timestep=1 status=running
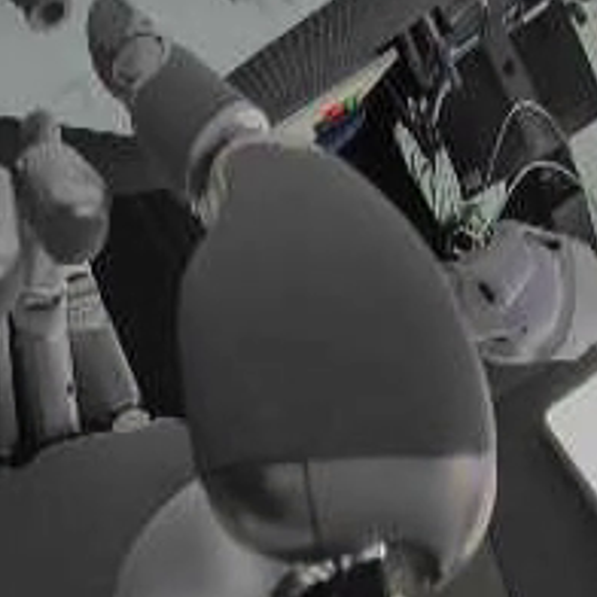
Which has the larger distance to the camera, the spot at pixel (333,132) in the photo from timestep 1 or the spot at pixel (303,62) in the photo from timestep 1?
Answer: the spot at pixel (333,132) in the photo from timestep 1
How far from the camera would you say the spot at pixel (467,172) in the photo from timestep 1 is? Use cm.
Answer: 120.7 centimetres
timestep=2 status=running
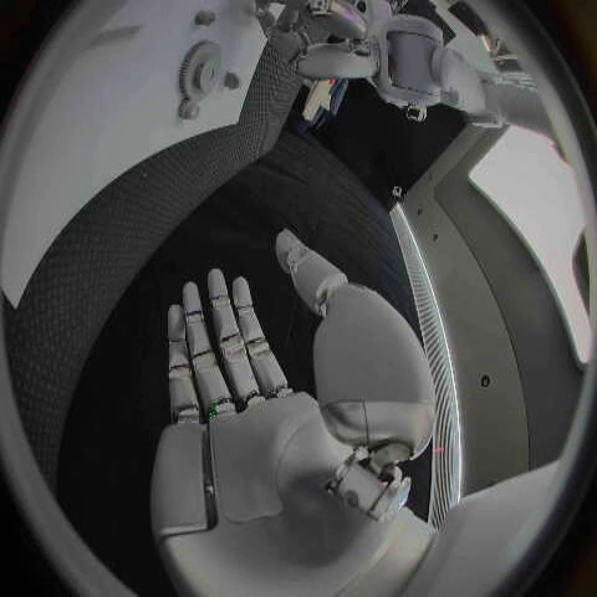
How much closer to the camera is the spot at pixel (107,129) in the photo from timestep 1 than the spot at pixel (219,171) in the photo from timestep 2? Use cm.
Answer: 4.9 centimetres
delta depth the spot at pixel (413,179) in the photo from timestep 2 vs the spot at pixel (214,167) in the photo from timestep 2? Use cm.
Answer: 183.1 centimetres
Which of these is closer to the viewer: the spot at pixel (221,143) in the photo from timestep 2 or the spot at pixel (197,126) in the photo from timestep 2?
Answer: the spot at pixel (197,126) in the photo from timestep 2
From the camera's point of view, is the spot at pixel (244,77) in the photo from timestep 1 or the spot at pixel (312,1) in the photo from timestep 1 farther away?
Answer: the spot at pixel (244,77) in the photo from timestep 1
